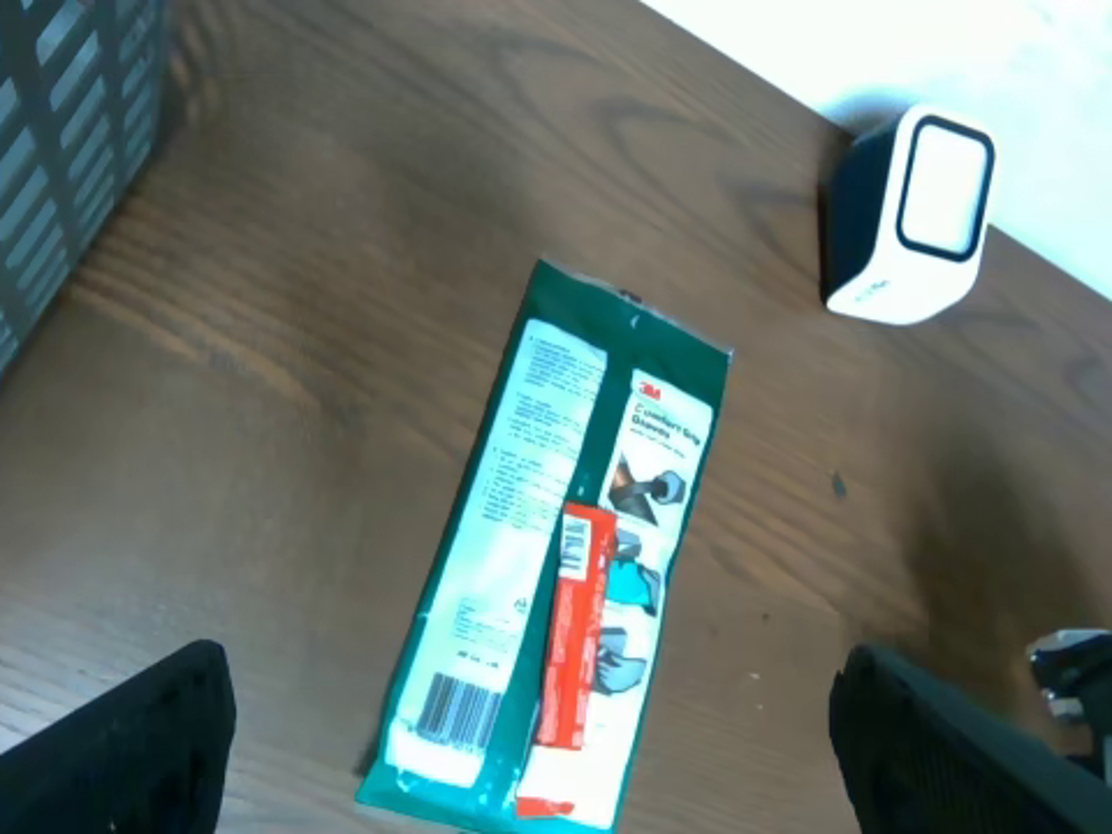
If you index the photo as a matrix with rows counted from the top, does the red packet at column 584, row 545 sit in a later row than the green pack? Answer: yes
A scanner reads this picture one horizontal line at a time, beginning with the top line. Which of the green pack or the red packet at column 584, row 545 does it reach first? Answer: the green pack
